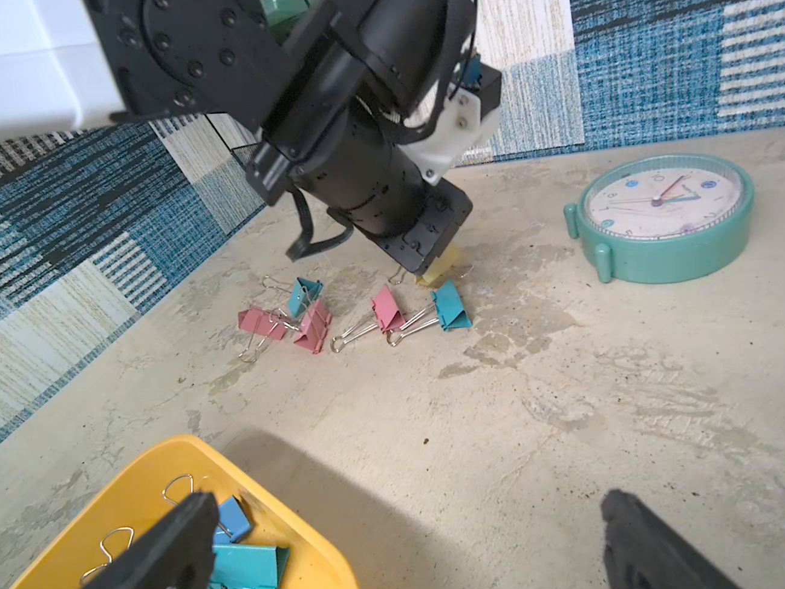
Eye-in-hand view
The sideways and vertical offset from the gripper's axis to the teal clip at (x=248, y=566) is 10.5 centimetres left and 17.9 centimetres down.
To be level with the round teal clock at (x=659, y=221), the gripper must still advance 25.5 centimetres.
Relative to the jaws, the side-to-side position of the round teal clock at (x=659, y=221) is 19.9 centimetres right.
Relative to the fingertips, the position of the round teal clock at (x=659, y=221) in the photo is higher.
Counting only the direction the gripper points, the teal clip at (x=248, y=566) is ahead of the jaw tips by 9.6 centimetres.
